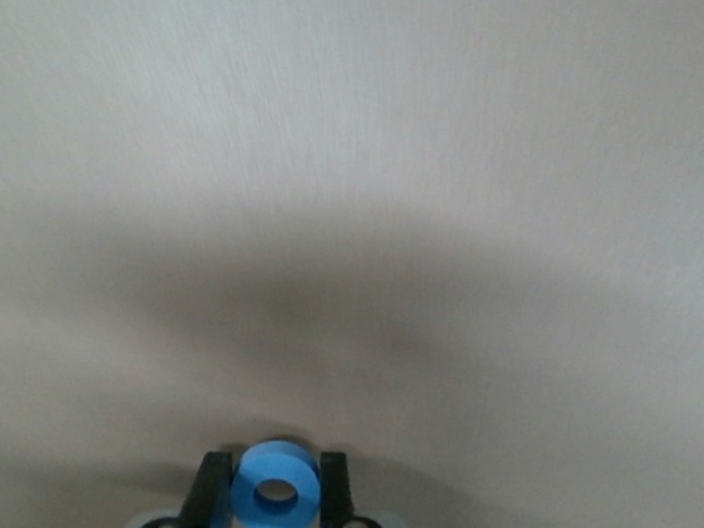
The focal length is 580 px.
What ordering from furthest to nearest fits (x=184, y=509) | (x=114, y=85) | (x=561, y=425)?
(x=561, y=425) > (x=114, y=85) > (x=184, y=509)

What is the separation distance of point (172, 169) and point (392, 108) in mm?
62

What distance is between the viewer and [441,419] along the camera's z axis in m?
0.17

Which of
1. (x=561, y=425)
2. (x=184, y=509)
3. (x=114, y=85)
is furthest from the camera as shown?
(x=561, y=425)

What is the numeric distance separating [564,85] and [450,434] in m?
0.10

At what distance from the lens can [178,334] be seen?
0.525ft

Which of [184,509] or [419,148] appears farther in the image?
[419,148]

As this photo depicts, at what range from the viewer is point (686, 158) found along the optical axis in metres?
0.16

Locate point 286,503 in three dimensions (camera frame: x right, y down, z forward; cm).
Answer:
(-1.8, 6.5, 15.3)

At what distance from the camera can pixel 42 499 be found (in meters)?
0.16

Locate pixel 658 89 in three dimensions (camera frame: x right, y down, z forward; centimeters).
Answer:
(8.3, -4.7, 16.1)

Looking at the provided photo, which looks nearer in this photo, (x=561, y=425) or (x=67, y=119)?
(x=67, y=119)

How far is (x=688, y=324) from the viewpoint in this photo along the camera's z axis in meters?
0.17

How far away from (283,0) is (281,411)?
0.11 m

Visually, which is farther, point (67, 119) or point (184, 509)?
point (67, 119)

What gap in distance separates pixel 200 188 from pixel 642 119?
122 mm

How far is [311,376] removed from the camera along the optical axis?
0.540 feet

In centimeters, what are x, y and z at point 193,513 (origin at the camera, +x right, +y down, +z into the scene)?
(-3.5, 5.6, 12.4)

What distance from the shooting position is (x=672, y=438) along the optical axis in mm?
175

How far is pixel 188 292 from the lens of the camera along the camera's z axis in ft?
0.52

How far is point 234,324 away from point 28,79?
0.09 meters

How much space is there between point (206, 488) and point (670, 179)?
0.15 meters

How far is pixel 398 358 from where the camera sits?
166 millimetres
